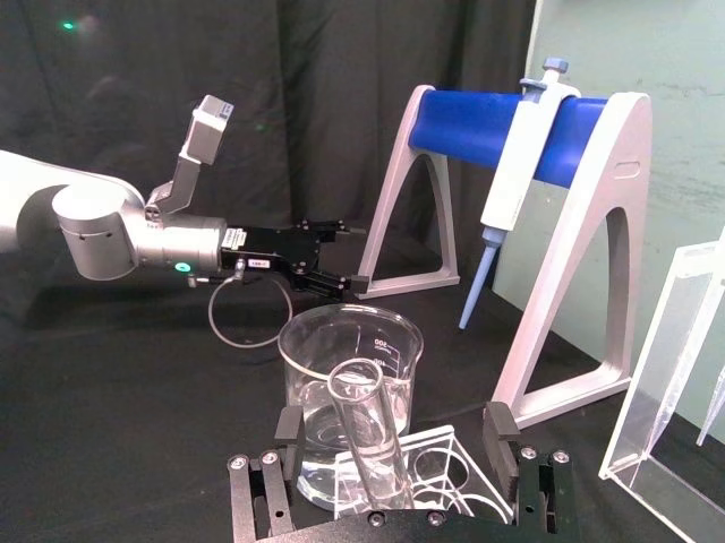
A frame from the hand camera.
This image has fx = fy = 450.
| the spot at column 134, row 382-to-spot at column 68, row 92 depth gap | 29.2 cm |
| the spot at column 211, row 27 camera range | 74.5 cm |
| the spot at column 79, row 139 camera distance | 75.8 cm |
